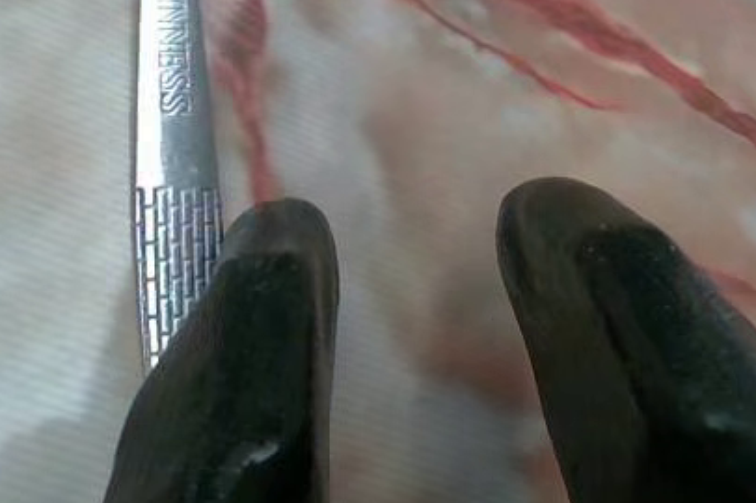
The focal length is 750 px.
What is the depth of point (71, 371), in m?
0.09
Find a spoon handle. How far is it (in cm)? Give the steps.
Location: (168, 75)
Edge pixels: (136, 90), (207, 90)
Size in pixels = 207 - 136 = 71 px
Physical size: about 1.0 cm
Depth = focal length * physical size / size in pixels = 750 * 1.0 / 71 = 10.6 cm
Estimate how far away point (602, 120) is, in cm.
13.5
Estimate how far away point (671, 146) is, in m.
0.14
